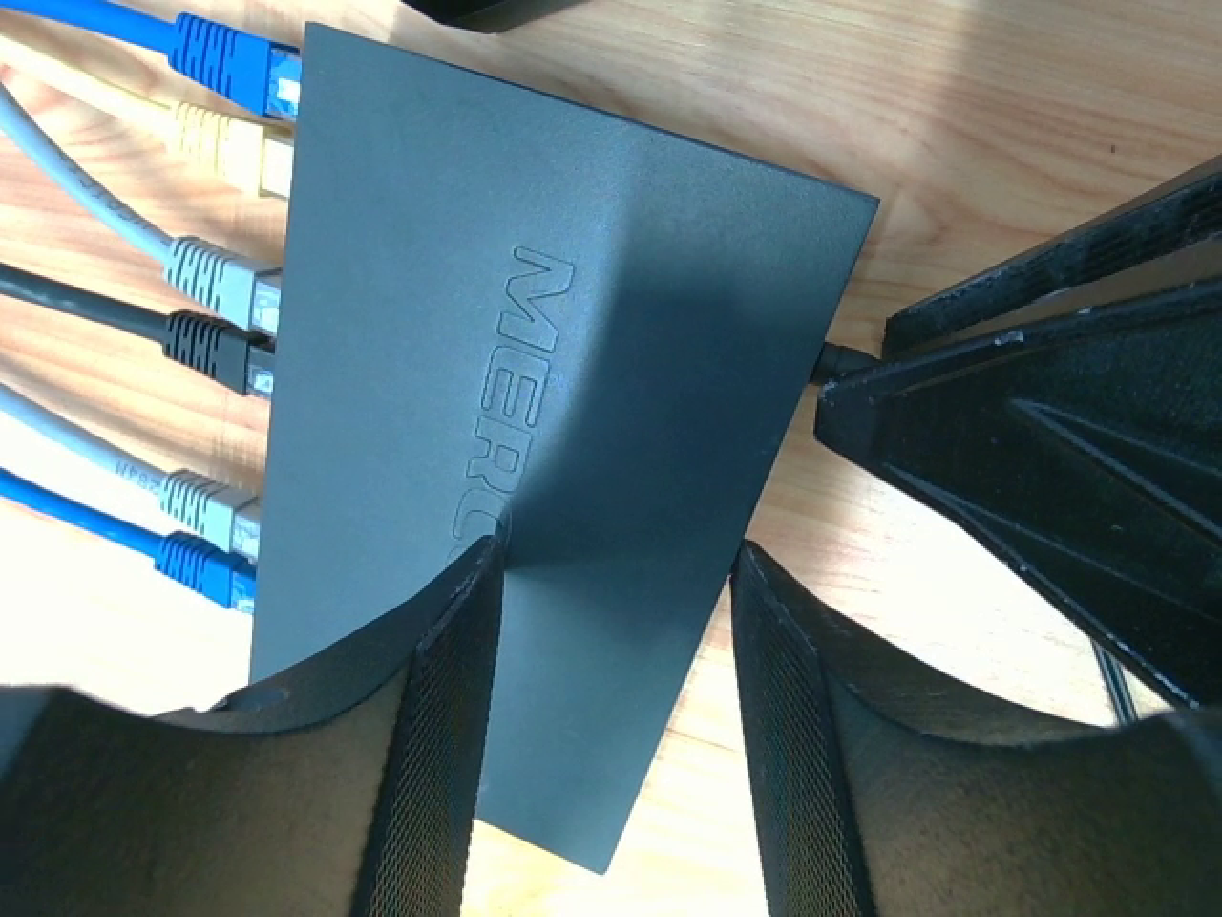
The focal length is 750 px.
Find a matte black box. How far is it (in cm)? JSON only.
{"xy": [558, 306], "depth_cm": 12.8}
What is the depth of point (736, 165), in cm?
11.3
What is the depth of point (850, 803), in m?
0.071
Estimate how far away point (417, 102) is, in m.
0.122
